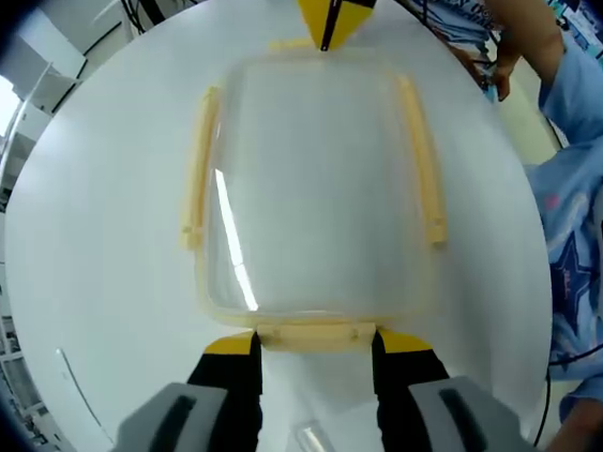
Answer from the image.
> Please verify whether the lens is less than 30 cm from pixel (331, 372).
yes
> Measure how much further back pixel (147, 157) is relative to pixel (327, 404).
Pixel (147, 157) is 3.4 cm farther back.
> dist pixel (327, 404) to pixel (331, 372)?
Just about 2.5 cm.
